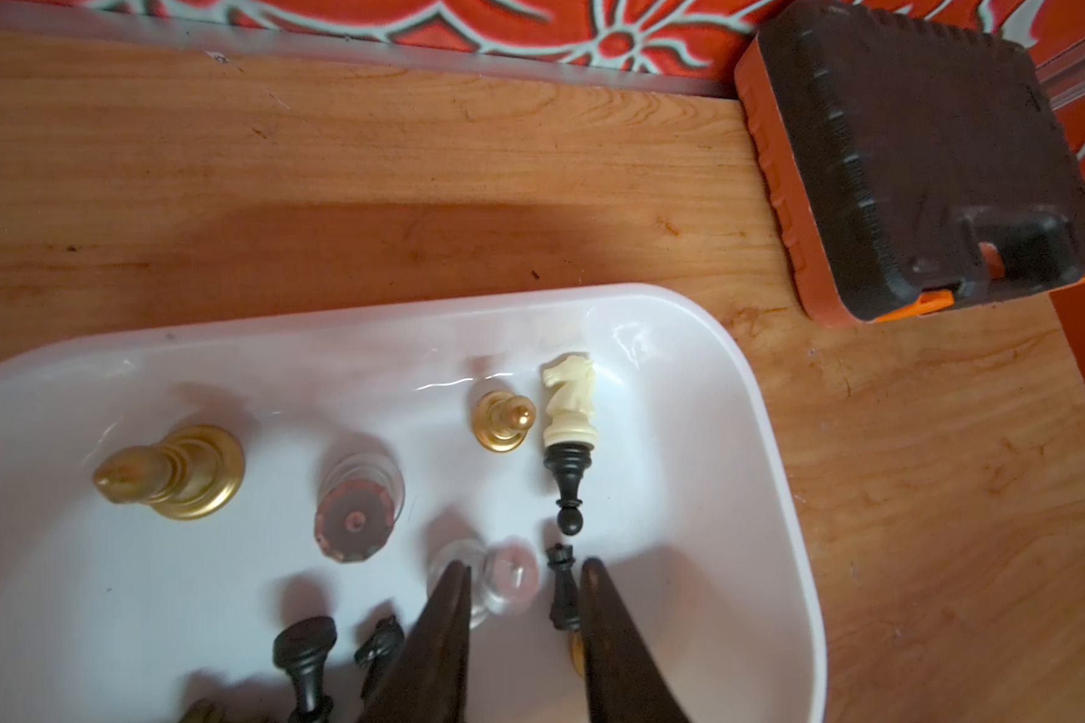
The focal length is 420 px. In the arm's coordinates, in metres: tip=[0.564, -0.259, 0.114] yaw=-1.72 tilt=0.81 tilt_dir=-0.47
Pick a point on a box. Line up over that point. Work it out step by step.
Box: pixel (711, 475)
Where the gripper would land: (458, 534)
Offset right in the picture ≈ 0.101 m
Offset up in the picture ≈ 0.022 m
Picture right, in the arm's axes = (cos(yaw), sin(yaw)) = (cos(-1.72), sin(-1.72)) = (-0.149, -0.989)
Picture up, in the arm's axes = (-sin(yaw), cos(yaw)) = (0.989, -0.149)
Move = offset right × picture right + offset up × picture up = 0.101 × (-0.149, -0.989) + 0.022 × (0.989, -0.149) = (0.007, -0.103) m
Goal = tip + move = (0.564, -0.259) + (0.007, -0.103) = (0.571, -0.362) m
Length of the move = √(0.007² + (-0.103)²) = 0.103 m
Lined up before moving (within 0.02 m)? 0.103 ≥ 0.02, so no
